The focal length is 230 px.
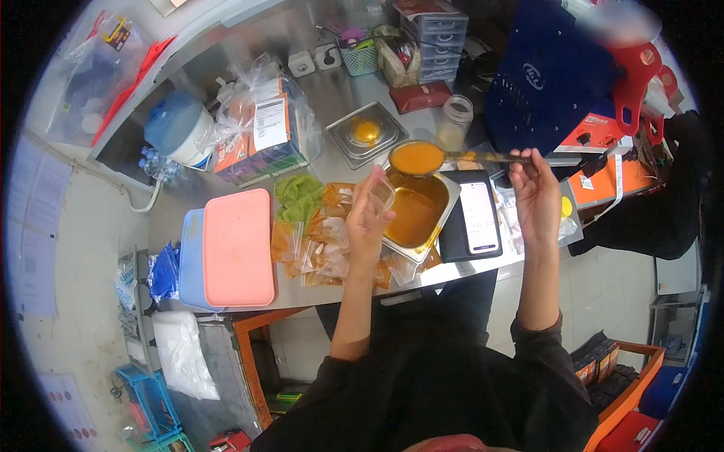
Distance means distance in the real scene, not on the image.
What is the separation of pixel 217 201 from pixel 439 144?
0.605 m

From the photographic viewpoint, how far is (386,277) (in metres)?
0.492

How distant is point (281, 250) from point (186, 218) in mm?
407

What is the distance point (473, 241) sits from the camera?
0.456 m

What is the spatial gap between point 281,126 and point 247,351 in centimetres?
62.5

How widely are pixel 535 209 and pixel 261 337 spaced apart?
140.1 cm

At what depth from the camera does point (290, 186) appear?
563mm

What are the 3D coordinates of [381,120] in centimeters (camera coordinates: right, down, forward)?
(5.3, -30.3, 57.6)

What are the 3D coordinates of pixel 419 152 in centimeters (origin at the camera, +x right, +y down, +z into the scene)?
(6.0, -8.4, 22.9)

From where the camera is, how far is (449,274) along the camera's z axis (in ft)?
2.177

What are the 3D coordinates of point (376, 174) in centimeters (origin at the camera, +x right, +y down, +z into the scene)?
(2.1, -8.3, 32.7)

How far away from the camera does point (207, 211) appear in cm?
56.9

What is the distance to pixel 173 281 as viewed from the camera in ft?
1.812

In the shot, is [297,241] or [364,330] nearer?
[364,330]

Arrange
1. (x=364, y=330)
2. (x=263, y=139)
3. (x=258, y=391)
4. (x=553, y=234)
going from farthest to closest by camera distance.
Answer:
(x=258, y=391) → (x=263, y=139) → (x=364, y=330) → (x=553, y=234)

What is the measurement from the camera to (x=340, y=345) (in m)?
0.395

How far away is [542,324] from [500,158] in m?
0.264

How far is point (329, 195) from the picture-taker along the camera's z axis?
0.536 metres

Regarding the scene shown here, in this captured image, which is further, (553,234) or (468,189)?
(468,189)

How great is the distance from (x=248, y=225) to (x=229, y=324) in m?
0.286

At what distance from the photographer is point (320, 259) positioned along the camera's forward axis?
505mm

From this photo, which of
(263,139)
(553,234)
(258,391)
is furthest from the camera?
(258,391)
